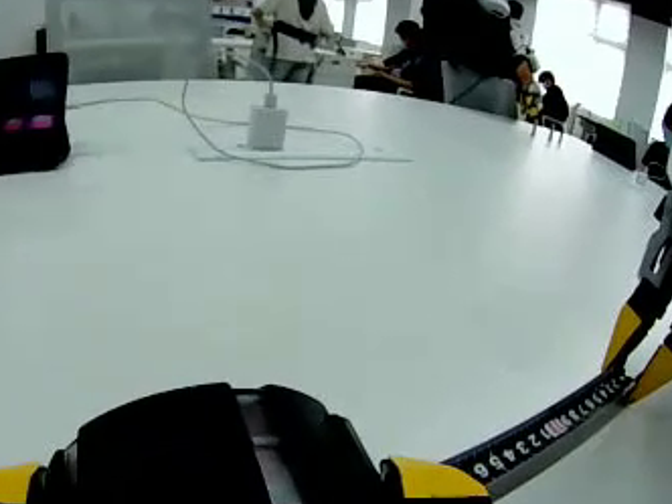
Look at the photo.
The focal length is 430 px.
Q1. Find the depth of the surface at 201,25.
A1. 106.9 centimetres

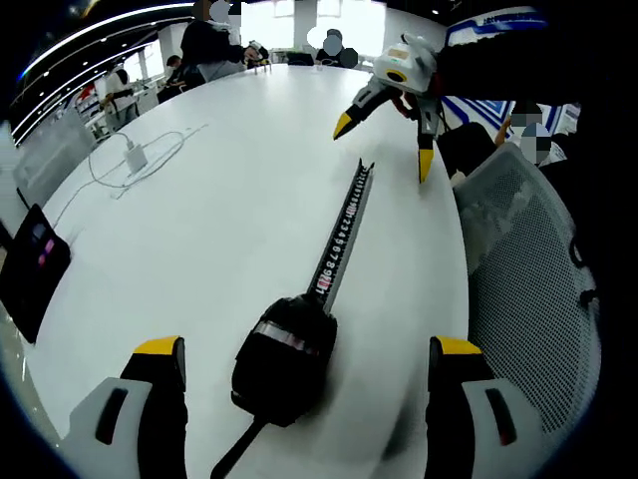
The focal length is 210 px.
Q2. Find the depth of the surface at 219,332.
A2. 17.1 centimetres

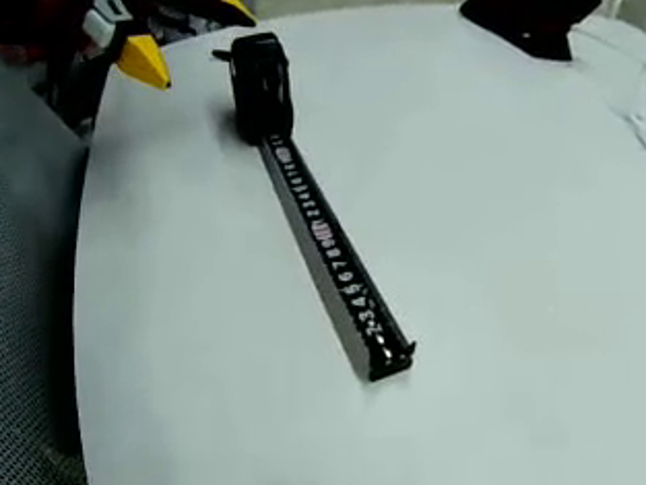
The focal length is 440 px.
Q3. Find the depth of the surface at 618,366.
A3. 21.1 centimetres

